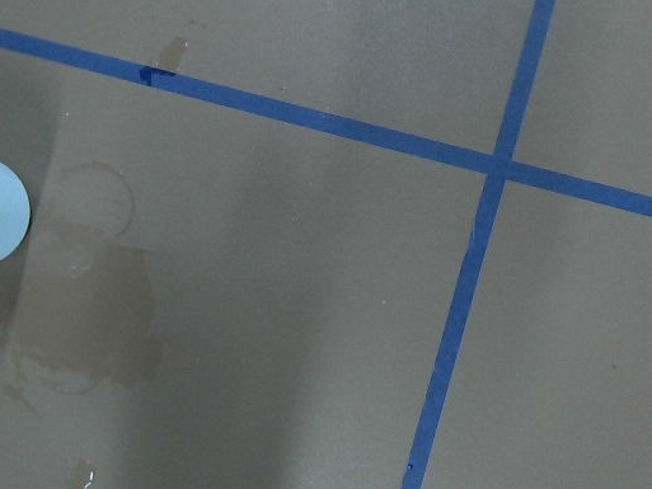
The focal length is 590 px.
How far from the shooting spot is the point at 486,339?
30.2 cm

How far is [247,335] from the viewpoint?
0.997 ft

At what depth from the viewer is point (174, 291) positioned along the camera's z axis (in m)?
0.305

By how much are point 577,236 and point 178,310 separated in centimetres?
20.9

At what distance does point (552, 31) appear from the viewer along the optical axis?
0.303 m

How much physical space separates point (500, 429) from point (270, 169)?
179mm

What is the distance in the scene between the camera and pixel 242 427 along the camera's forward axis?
303 millimetres

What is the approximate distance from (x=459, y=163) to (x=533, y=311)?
0.279 feet

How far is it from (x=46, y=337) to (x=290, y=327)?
13.0cm

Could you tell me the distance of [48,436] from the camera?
305 mm

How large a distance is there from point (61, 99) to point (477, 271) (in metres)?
0.234

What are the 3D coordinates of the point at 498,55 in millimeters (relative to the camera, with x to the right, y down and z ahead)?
(88, -96, 303)

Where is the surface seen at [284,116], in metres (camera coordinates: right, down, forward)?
(-0.022, -0.066, 0.305)

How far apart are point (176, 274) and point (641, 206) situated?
241 mm

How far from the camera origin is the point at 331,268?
0.996ft

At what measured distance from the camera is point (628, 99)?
301 millimetres

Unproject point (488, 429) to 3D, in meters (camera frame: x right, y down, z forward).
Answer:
(0.084, 0.096, 0.301)

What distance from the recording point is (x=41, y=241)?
30.7 centimetres
